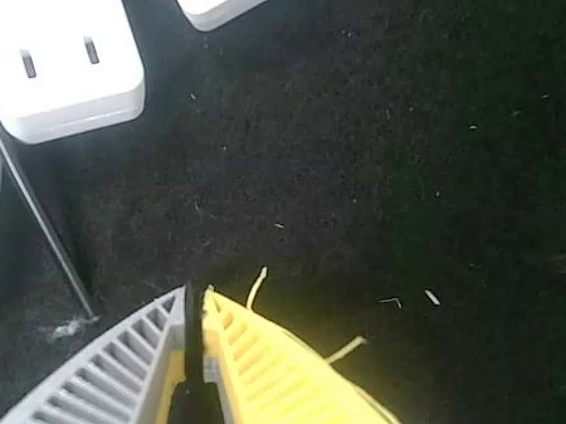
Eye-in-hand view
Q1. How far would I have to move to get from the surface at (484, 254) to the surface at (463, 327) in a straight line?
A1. About 2 centimetres.

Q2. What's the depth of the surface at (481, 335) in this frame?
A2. About 14 centimetres.

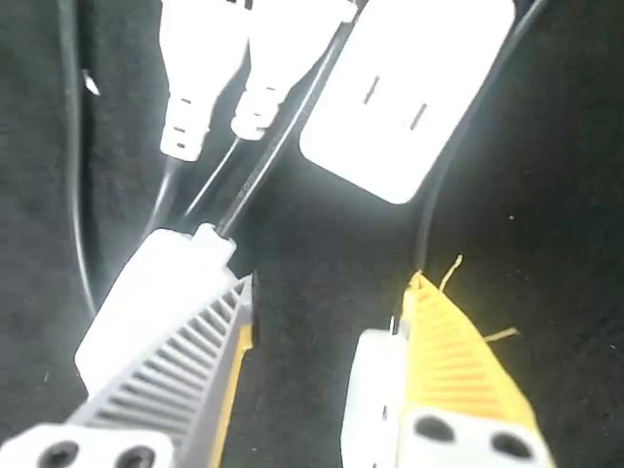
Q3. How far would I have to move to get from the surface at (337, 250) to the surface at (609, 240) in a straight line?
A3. About 7 centimetres.

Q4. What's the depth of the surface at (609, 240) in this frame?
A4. About 12 centimetres.

